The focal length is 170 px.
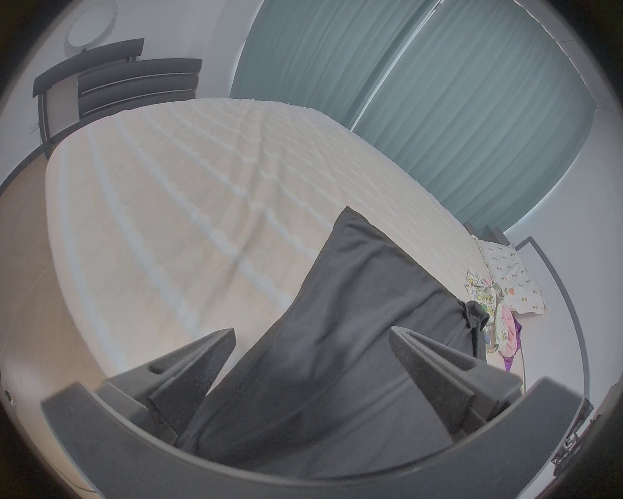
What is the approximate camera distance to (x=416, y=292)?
0.900ft

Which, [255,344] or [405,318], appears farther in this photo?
[405,318]

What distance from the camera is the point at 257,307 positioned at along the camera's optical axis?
0.515ft

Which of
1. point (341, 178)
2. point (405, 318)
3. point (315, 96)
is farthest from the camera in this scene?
point (315, 96)

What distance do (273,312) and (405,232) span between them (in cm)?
39.3

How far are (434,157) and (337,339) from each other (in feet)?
5.401

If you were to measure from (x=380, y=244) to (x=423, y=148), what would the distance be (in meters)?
1.431

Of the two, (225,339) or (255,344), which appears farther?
(255,344)

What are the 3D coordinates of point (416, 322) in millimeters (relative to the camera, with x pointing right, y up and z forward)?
(172, -119, 233)

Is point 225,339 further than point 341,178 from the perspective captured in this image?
No

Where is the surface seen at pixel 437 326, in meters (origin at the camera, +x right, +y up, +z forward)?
(0.235, -0.143, 0.251)

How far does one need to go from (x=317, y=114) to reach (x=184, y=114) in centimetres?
89.0

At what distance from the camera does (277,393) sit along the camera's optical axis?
0.112 m

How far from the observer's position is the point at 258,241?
0.201 m

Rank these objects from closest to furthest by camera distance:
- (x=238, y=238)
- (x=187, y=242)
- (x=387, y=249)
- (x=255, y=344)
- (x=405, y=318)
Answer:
(x=255, y=344) < (x=187, y=242) < (x=238, y=238) < (x=405, y=318) < (x=387, y=249)

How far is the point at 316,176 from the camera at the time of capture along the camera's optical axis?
1.193ft

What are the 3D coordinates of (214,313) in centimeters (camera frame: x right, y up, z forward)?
(-8.8, -5.8, 13.6)

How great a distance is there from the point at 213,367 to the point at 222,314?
0.253ft

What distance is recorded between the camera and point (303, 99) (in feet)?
4.176

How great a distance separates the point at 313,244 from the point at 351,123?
1.537 m

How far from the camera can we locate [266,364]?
0.409 feet

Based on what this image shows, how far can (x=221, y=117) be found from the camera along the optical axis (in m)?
0.367

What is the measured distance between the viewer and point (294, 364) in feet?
0.439
